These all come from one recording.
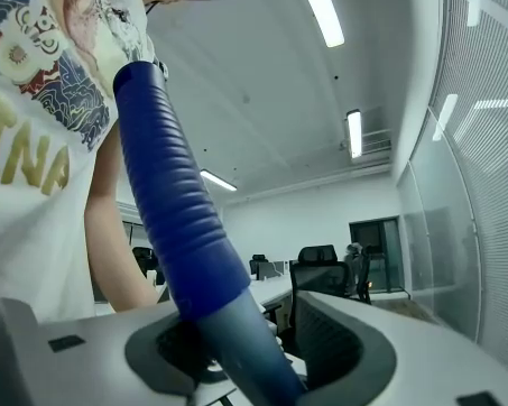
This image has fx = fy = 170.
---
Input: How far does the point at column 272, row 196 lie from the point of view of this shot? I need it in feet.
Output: around 17.3 ft
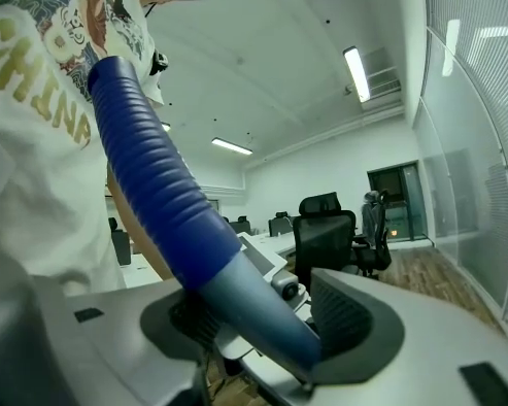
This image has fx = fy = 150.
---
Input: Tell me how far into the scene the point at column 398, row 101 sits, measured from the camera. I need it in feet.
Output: around 7.3 ft
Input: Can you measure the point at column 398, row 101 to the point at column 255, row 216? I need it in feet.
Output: around 18.0 ft
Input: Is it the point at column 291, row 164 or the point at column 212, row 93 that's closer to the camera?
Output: the point at column 212, row 93
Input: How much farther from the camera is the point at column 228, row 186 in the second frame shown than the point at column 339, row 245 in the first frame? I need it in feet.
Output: 4.9 ft
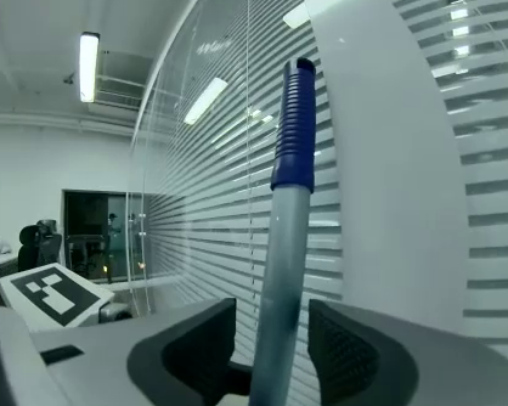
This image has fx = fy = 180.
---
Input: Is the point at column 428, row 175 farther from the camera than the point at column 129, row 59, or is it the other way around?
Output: the point at column 129, row 59
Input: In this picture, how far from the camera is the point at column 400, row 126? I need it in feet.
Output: around 0.5 ft
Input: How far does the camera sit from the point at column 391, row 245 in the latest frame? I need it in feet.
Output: around 0.5 ft
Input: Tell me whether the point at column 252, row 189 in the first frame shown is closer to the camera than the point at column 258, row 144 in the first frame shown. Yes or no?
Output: no
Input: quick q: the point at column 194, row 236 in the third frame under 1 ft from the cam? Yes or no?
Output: no
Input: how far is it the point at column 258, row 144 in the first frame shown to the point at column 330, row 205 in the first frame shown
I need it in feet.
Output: around 8.2 ft
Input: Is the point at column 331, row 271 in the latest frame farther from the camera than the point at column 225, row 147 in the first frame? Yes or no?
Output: no
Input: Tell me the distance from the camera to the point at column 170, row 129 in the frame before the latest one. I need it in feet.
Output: around 12.7 ft
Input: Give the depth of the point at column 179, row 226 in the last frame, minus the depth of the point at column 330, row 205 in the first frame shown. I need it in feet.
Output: -12.2 ft
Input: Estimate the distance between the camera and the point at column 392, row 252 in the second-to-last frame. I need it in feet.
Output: around 8.6 ft
